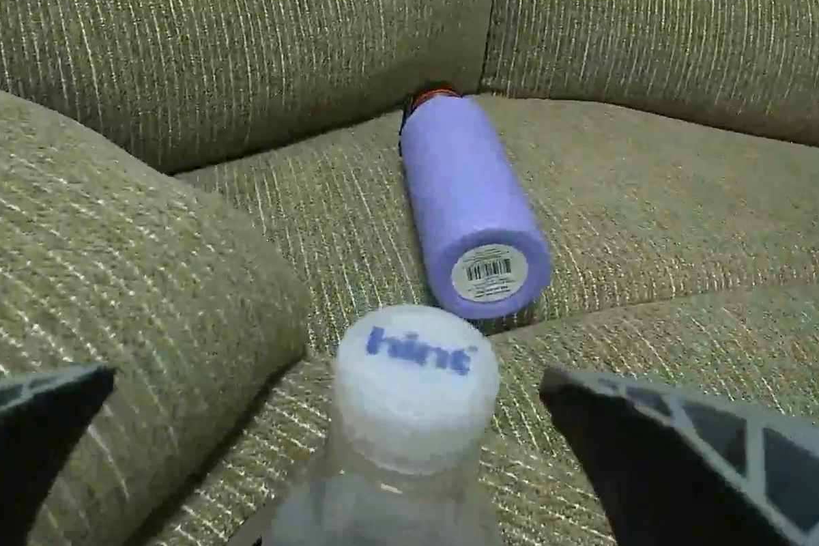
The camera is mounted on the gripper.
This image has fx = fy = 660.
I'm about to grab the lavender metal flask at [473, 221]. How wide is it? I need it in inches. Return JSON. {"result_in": 2.8}
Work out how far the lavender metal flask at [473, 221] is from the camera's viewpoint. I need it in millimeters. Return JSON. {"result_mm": 378}
